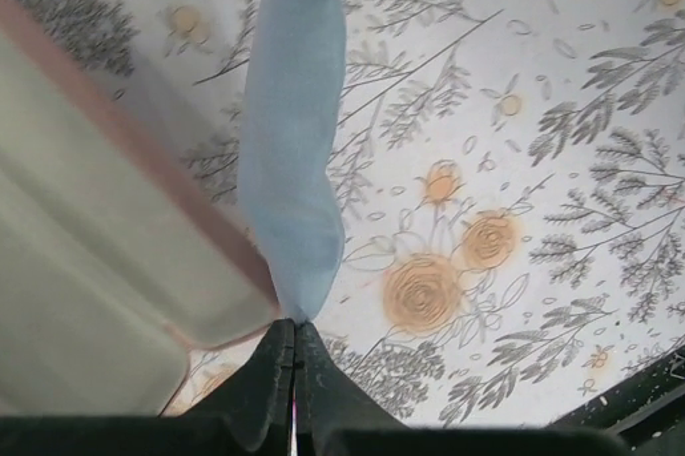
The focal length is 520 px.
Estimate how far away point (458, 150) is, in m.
0.241
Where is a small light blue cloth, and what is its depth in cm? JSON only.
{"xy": [295, 69], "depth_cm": 13.7}
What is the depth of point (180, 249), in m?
0.236
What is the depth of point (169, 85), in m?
0.218
